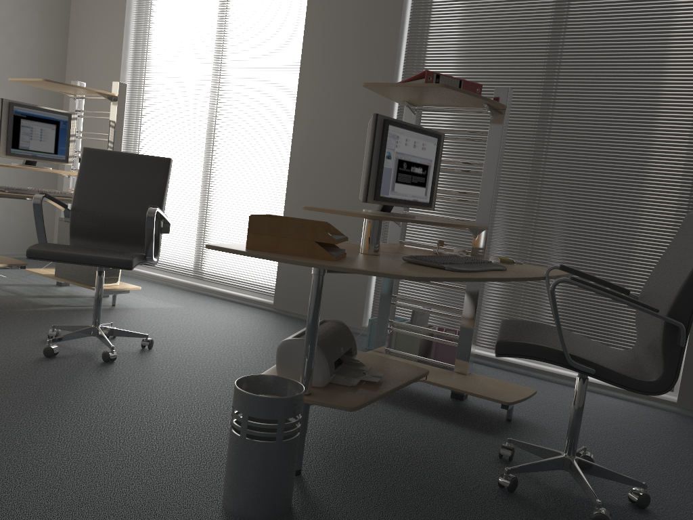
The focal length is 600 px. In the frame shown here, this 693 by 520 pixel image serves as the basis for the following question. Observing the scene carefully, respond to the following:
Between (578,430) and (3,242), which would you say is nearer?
(578,430)

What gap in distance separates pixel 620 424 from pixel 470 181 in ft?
5.70

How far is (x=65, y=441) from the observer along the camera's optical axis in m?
2.06

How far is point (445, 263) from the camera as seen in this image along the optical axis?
2.18 m

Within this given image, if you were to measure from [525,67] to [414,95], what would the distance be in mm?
1309

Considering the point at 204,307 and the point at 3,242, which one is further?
the point at 3,242

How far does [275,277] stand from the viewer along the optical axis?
16.1 feet

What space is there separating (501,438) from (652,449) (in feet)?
2.32

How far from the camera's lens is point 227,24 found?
4.97 metres

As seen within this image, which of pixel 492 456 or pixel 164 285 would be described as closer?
pixel 492 456

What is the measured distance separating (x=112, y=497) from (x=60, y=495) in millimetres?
140

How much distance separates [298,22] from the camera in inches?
186

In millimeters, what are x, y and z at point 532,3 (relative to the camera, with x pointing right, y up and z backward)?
(1153, 1588, -3712)

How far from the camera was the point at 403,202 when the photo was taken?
2710 millimetres

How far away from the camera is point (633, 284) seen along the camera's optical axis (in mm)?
3470

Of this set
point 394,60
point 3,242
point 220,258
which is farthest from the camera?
point 3,242

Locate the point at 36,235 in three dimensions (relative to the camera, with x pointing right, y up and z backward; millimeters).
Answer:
(-3046, 236, -5892)

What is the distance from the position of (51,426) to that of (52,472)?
1.21 feet

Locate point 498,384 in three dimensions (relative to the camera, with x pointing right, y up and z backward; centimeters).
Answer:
(74, -61, -291)

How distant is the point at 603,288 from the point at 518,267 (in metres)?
0.81

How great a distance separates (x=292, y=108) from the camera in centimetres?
478

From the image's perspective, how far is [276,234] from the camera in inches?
78.7

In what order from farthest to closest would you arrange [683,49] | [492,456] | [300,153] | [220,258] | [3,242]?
[3,242]
[220,258]
[300,153]
[683,49]
[492,456]
